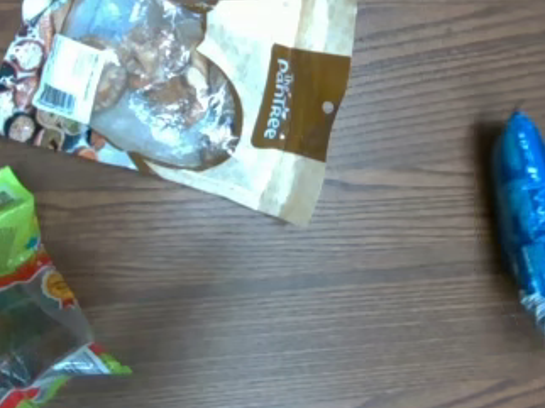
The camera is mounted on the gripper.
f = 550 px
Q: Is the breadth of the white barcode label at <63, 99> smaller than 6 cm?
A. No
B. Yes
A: B
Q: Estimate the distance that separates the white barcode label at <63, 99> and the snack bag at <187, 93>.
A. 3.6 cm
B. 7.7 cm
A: B
